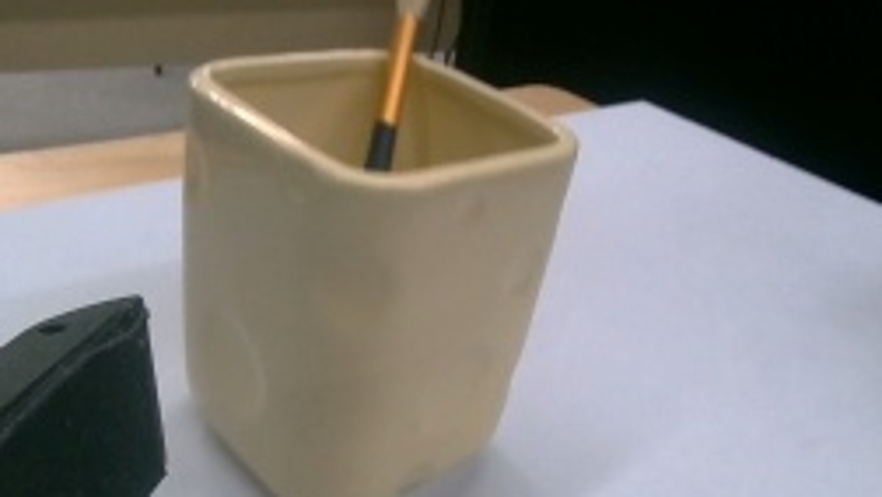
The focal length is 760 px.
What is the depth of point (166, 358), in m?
0.271
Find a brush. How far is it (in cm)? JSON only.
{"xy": [400, 54], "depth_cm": 23.7}
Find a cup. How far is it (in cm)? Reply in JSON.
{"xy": [365, 271], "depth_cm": 17.0}
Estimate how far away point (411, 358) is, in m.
0.192
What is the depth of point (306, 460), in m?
0.204
